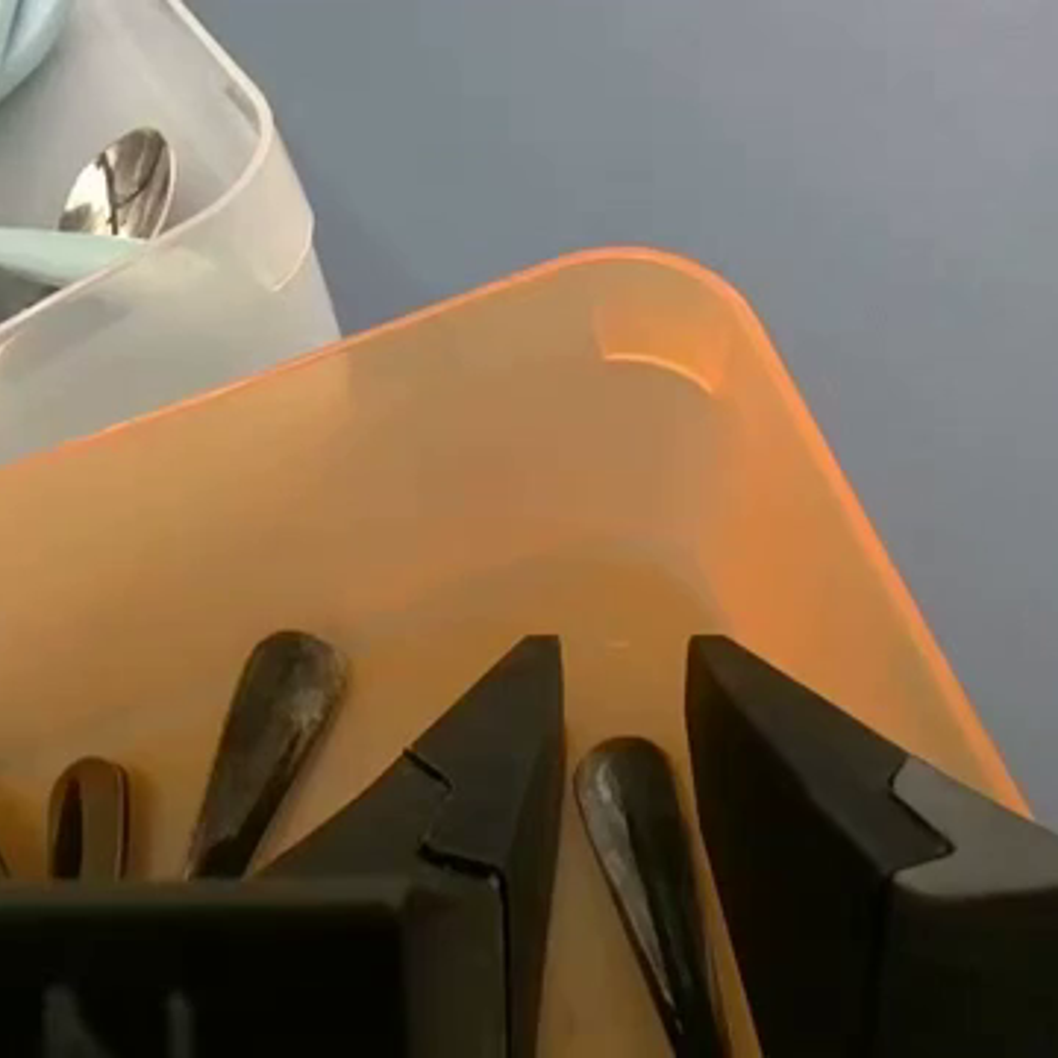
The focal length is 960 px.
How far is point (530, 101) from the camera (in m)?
0.23
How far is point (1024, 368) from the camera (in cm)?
18.1
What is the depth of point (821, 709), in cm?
8.5
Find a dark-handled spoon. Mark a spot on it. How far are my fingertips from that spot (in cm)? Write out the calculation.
Where the fingertips would meet: at (650, 690), depth ≈ 10.9 cm
Dark-handled spoon: at (621, 780), depth ≈ 14.3 cm
Ahead = object depth - fingertip depth = 14.3 - 10.9 = 3.4 cm
Right of the fingertips ≈ -0.1 cm
Down from the fingertips ≈ 1.9 cm
Straight-line distance = sqrt(ahead^2 + right^2 + down^2) = sqrt(3.4^2 + (-0.1)^2 + 1.9^2) = 3.9 cm
